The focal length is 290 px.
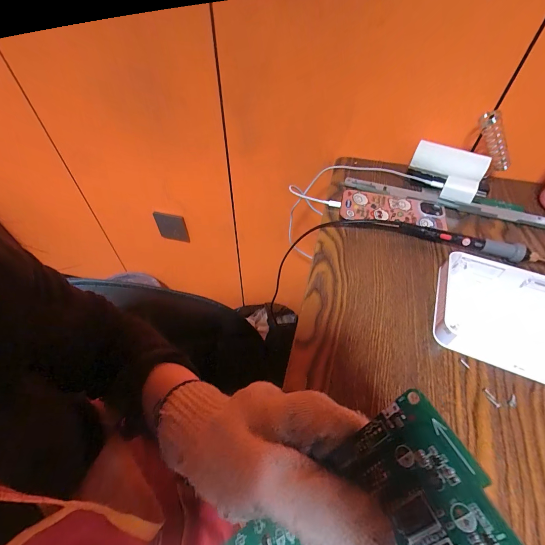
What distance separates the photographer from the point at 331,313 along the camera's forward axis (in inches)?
12.23

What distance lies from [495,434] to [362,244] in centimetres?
22.5

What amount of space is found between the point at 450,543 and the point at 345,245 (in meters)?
0.30

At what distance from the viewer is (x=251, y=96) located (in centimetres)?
29.8

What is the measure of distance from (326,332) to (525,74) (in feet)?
1.34

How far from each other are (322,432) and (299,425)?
0.039ft

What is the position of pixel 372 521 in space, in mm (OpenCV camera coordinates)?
(35, 87, 100)

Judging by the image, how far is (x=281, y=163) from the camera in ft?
1.74

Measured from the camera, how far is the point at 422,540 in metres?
0.10

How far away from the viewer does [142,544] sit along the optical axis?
0.666ft

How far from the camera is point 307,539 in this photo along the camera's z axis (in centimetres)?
10.5

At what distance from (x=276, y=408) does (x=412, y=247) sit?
30.1 cm

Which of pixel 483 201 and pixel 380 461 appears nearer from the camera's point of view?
pixel 380 461

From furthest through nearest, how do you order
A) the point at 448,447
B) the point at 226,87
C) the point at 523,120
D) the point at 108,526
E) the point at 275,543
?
the point at 523,120
the point at 226,87
the point at 108,526
the point at 275,543
the point at 448,447

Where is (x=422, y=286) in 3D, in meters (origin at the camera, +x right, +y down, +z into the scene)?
(0.171, 0.016, 0.329)

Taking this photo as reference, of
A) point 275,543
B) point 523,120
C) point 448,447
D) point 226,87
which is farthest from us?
point 523,120

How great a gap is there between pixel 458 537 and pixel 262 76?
0.30 m

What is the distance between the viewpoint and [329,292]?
1.069ft

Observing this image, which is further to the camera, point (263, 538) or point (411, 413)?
point (263, 538)

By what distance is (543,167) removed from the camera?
431 mm

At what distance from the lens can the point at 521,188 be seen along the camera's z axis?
17.69 inches

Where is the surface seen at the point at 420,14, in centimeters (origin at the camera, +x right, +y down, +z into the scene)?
(18.3, -31.7, 35.5)

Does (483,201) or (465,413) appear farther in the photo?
(483,201)
